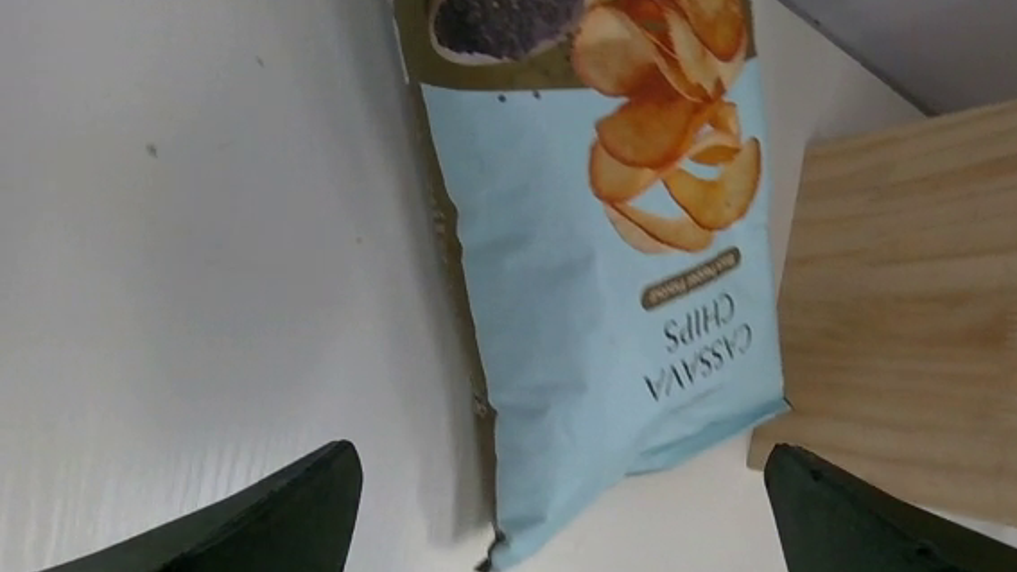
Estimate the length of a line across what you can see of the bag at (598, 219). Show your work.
True size ≈ 13.3 cm
Edges: (442, 250), (767, 187)
Size in the image = √((767 − 442)² + (250 − 187)²) = 331 px
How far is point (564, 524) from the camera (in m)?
0.27
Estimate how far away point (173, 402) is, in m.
0.23
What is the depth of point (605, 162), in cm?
22.4
